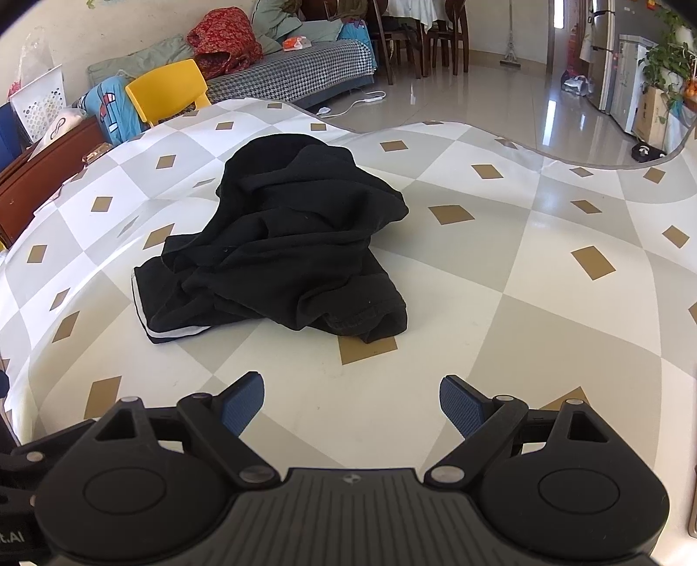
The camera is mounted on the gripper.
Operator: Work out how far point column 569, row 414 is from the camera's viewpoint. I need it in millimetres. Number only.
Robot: 72
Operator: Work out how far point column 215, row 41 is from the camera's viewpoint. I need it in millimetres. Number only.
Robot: 1016
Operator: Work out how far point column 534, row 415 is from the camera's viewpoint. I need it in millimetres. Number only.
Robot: 82
